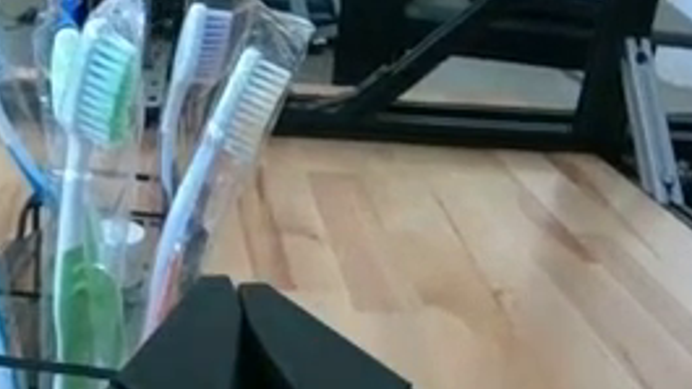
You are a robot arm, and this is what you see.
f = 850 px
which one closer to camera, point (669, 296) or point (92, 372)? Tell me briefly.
Looks like point (92, 372).

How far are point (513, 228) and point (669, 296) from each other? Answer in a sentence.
I'd say 4.3 in.

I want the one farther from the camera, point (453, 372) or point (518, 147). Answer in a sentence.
I'd go with point (518, 147).

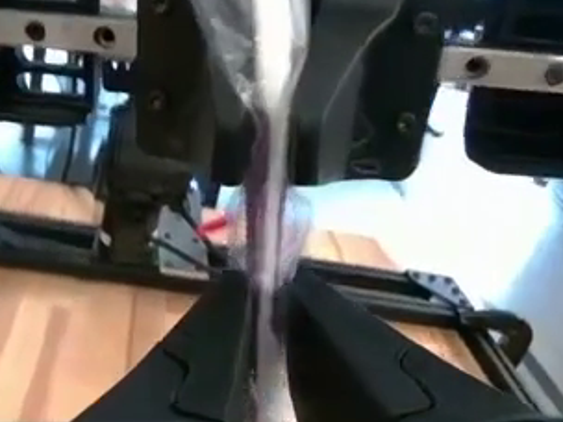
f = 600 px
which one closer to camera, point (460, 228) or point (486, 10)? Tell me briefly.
Looks like point (486, 10).

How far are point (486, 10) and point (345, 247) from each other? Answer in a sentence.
I'd say 22.7 in.

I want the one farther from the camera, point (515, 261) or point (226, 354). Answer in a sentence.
I'd go with point (515, 261).

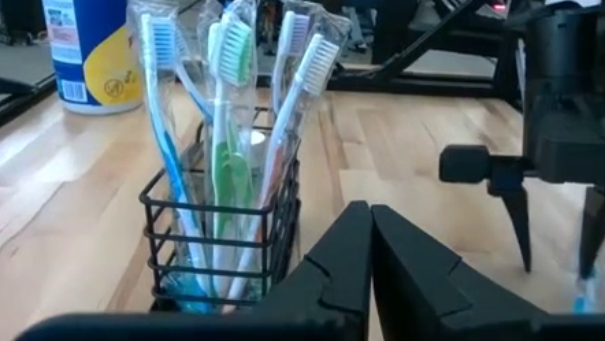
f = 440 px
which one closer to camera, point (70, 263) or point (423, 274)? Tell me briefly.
Looks like point (423, 274).

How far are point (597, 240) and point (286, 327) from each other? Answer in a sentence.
I'd say 14.6 in.

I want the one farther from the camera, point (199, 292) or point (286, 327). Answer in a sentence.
I'd go with point (199, 292).

